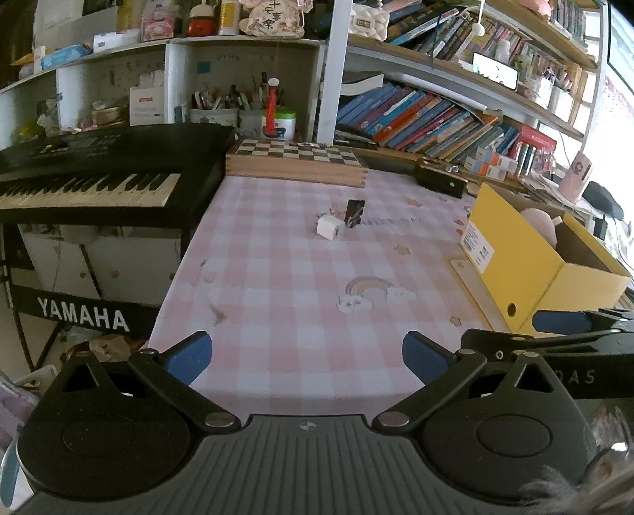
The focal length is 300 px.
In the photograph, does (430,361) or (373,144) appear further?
(373,144)

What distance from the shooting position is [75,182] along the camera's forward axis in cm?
47.1

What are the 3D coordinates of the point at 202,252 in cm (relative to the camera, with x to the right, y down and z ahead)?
(-13.3, -1.5, 36.6)

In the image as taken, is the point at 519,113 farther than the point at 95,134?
Yes

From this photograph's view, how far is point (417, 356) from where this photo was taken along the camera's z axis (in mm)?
122

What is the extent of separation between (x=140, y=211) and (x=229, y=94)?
0.561 meters

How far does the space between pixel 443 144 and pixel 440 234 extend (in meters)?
0.460

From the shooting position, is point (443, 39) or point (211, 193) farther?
point (443, 39)

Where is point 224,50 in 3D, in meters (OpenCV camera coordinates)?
(-0.266, -0.692, 0.753)

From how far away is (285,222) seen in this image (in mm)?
447

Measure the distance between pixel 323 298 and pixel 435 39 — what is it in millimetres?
775

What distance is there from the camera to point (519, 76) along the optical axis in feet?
1.847

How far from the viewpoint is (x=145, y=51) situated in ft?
2.122

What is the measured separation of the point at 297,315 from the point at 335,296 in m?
0.055

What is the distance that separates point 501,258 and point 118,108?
1.042 metres

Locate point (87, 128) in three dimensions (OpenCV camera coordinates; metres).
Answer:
(-0.680, -0.422, 0.662)

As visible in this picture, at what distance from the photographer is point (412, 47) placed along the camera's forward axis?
2.044 ft

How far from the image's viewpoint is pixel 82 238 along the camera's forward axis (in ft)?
2.766

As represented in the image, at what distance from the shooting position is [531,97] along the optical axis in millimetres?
580

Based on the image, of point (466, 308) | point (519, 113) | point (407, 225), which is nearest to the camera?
point (466, 308)

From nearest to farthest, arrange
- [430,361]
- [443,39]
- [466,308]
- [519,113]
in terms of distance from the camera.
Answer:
1. [430,361]
2. [466,308]
3. [443,39]
4. [519,113]

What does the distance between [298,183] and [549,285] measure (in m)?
0.476

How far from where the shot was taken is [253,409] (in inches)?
8.42
